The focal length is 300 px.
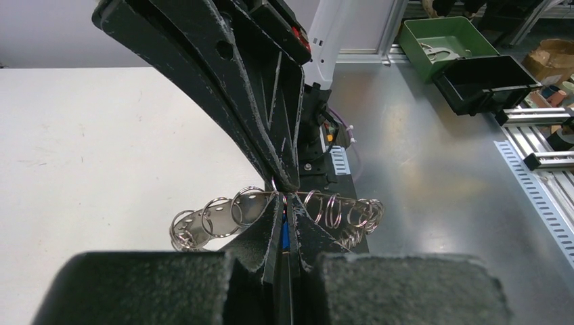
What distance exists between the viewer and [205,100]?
154 mm

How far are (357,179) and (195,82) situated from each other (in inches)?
17.94

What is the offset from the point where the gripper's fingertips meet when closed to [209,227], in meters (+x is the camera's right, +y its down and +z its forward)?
(-0.048, 0.020, 0.029)

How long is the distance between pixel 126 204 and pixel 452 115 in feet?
2.320

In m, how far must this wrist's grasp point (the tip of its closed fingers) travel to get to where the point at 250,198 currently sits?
0.029

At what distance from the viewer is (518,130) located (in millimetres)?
663

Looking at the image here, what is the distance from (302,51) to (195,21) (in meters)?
0.072

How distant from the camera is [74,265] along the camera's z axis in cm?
3.3

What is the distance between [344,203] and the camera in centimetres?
19.0

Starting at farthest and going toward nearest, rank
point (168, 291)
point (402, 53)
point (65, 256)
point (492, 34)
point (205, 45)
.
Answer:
point (492, 34), point (402, 53), point (65, 256), point (205, 45), point (168, 291)

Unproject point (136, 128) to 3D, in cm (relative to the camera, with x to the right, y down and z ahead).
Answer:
(-32.0, -7.7, 60.5)

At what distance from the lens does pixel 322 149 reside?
1.917ft

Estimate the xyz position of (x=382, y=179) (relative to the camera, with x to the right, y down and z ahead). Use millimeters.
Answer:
(177, 27, 568)

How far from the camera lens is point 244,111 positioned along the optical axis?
151mm

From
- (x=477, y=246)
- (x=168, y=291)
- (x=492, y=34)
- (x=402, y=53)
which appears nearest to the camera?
(x=168, y=291)

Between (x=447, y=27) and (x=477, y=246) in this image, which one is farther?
(x=447, y=27)

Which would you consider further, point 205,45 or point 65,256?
point 65,256

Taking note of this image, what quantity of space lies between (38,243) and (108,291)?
58.5cm

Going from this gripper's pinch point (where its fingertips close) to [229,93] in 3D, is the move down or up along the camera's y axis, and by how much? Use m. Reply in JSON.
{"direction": "up", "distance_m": 0.054}

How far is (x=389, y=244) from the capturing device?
1.616 feet

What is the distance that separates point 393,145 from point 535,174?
0.293 metres

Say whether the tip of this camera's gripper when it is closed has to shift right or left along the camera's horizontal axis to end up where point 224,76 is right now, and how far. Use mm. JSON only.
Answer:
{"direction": "left", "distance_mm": 31}

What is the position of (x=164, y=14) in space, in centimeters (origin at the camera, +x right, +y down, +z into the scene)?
(-5.6, -6.7, 13.0)

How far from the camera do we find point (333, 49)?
0.460 meters

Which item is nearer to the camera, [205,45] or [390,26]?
[205,45]

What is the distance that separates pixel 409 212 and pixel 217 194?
348 mm

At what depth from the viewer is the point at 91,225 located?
482mm
